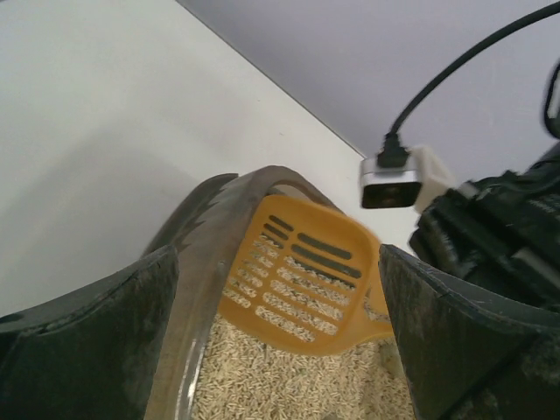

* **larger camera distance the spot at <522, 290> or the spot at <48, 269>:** spot at <48, 269>
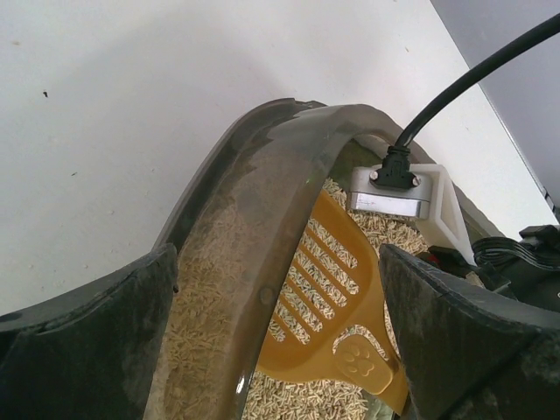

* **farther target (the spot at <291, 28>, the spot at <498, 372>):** spot at <291, 28>
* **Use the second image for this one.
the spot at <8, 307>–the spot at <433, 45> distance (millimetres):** 463
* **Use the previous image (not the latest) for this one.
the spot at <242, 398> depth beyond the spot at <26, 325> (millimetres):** 186
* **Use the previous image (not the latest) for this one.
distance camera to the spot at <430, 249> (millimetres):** 211
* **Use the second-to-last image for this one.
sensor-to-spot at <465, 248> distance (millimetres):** 188
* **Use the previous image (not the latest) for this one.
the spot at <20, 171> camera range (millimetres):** 240
